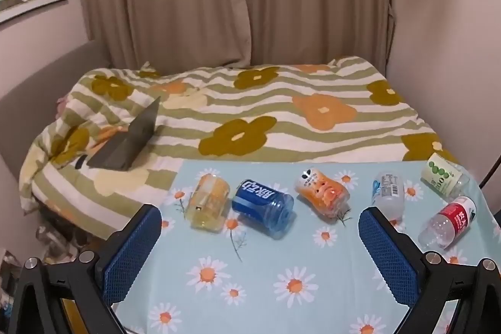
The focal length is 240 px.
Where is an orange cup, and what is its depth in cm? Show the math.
Position in the image: (322, 193)
Opposite edges: (314, 208), (333, 179)
Size in the image = √((333 − 314)² + (208 − 179)²) = 35 px
Actual size ≈ 5.7 cm
Depth = focal length × actual size ÷ size in the image = 240 × 5.7 ÷ 35 = 39.1 cm
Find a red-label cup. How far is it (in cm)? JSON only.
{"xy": [449, 221], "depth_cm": 27.2}
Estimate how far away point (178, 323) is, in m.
0.241
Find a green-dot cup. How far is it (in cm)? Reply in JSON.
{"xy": [446, 175], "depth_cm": 36.0}
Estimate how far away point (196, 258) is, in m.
0.334
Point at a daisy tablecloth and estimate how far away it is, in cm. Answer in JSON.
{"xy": [301, 291], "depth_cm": 28.2}
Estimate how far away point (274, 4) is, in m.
1.344
